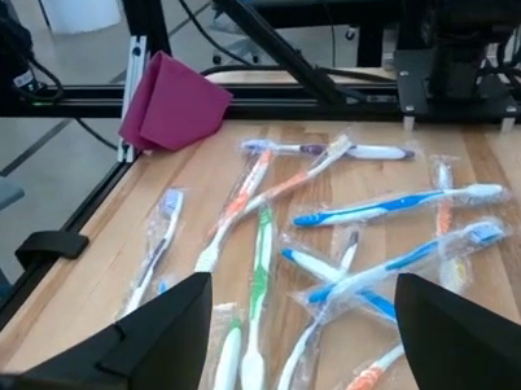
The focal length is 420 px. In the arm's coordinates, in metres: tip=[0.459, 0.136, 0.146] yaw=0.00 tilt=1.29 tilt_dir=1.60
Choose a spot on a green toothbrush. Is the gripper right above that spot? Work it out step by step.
Green toothbrush: pixel (231, 350)
Going straight down, the gripper lands: below the image
Offset right in the image ~ -0.045 m
Offset up in the image ~ 0.087 m
Image right, in the arm's axes = (cos(yaw), sin(yaw)) = (cos(0.00), sin(0.00)) = (1.000, 0.000)
Image up, in the arm's axes = (-sin(yaw), cos(yaw)) = (0.000, 1.000)
Move = offset right * image right + offset up * image up = -0.045 * (1.000, 0.000) + 0.087 * (0.000, 1.000) = (-0.045, 0.087) m
Target = tip + move = (0.459, 0.136) + (-0.045, 0.087) = (0.414, 0.223) m
Length of the move = sqrt((-0.045)**2 + 0.087**2) = 0.098 m
Lined up (within 0.02 m)? 0.098 >= 0.02, so no
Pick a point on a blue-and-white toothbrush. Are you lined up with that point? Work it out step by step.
Blue-and-white toothbrush: pixel (473, 237)
Going straight down, the gripper lands: below the image
Offset right in the image ~ 0.141 m
Offset up in the image ~ 0.178 m
Image right, in the arm's axes = (cos(yaw), sin(yaw)) = (cos(0.00), sin(0.00)) = (1.000, 0.000)
Image up, in the arm's axes = (-sin(yaw), cos(yaw)) = (0.000, 1.000)
Move = offset right * image right + offset up * image up = 0.141 * (1.000, 0.000) + 0.178 * (0.000, 1.000) = (0.141, 0.178) m
Target = tip + move = (0.459, 0.136) + (0.141, 0.178) = (0.600, 0.314) m
Length of the move = sqrt(0.141**2 + 0.178**2) = 0.227 m
Lined up (within 0.02 m)? 0.227 >= 0.02, so no
